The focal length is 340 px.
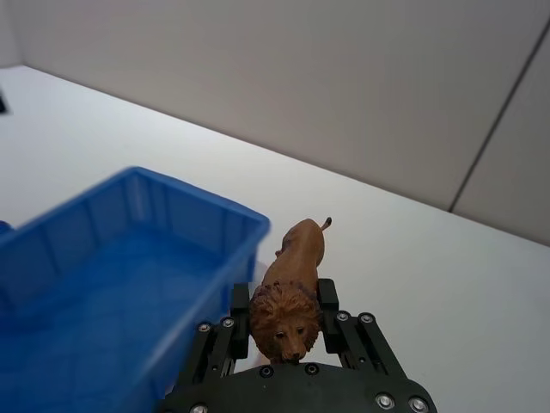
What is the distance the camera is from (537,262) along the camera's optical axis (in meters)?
0.43

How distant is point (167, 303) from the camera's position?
0.32 metres

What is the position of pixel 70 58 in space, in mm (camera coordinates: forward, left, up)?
(735, 442, 326)

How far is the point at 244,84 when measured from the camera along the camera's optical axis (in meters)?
0.57

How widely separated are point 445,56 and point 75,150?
546mm

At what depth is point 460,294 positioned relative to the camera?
37.5cm

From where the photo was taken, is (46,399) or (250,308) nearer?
(250,308)

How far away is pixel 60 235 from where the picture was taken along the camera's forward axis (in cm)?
31.0

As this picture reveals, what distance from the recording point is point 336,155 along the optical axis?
55.4 cm

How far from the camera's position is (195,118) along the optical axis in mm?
655

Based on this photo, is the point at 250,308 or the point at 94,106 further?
the point at 94,106

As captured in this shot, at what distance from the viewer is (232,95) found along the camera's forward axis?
0.59m

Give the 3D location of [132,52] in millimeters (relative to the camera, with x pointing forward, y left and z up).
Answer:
(646, 268, 298)

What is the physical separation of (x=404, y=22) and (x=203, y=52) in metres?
0.33

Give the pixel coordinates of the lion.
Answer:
(296,259)

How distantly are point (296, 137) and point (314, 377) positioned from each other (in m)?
0.50

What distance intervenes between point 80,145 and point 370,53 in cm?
46.3
